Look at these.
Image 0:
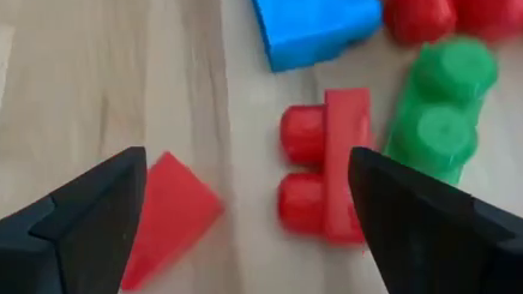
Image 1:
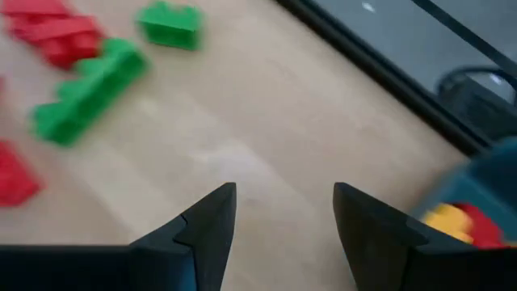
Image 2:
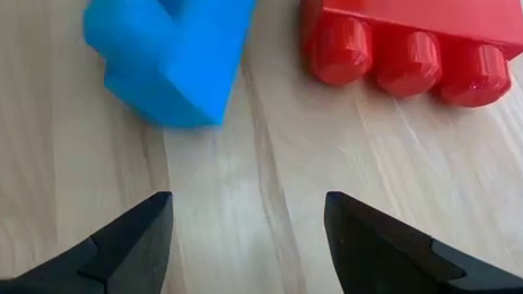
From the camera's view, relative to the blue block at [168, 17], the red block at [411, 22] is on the right.
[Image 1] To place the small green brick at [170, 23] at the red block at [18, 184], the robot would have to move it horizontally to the left in the image.
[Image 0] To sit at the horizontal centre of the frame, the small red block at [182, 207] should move right.
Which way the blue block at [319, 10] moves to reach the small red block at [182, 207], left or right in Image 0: left.
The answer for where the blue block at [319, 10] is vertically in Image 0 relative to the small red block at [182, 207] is up.
